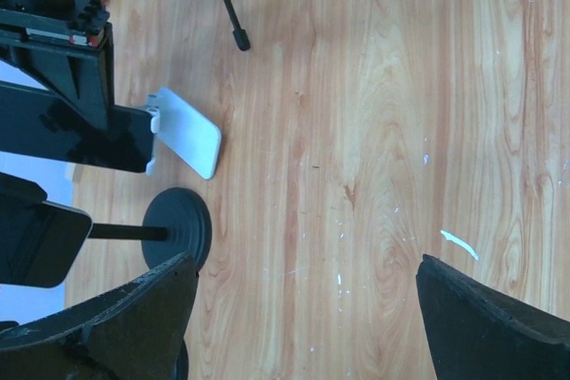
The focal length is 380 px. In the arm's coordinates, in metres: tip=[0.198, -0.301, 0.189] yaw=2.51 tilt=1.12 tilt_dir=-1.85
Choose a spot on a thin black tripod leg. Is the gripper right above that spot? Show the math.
Thin black tripod leg: at (238, 33)
Going straight down, the gripper lands at: (440, 262)
Error right in the picture ≈ -0.194 m
Error up in the picture ≈ 0.240 m
Picture right, in the arm's axes = (cos(yaw), sin(yaw)) = (cos(2.51), sin(2.51)) = (-0.807, 0.590)
Picture up, in the arm's axes = (-sin(yaw), cos(yaw)) = (-0.590, -0.807)
Move = error right · picture right + error up · picture up = -0.194 · (-0.807, 0.590) + 0.240 · (-0.590, -0.807) = (0.015, -0.308) m
Target = tip + move = (0.198, -0.301) + (0.015, -0.308) = (0.213, -0.609) m
Length of the move = √(0.015² + (-0.308)²) = 0.308 m
Lined up (within 0.02 m)? 0.308 ≥ 0.02, so no
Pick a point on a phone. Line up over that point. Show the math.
Phone: at (3, 239)
Going straight down, the gripper lands at: (440, 262)
Error right in the picture ≈ -0.253 m
Error up in the picture ≈ 0.013 m
Picture right, in the arm's axes = (cos(yaw), sin(yaw)) = (cos(2.51), sin(2.51)) = (-0.807, 0.590)
Picture up, in the arm's axes = (-sin(yaw), cos(yaw)) = (-0.590, -0.807)
Move = error right · picture right + error up · picture up = -0.253 · (-0.807, 0.590) + 0.013 · (-0.590, -0.807) = (0.197, -0.160) m
Target = tip + move = (0.198, -0.301) + (0.197, -0.160) = (0.395, -0.461) m
Length of the move = √(0.197² + (-0.160)²) = 0.254 m
Lined up before the move (within 0.02 m)? 0.254 ≥ 0.02, so no
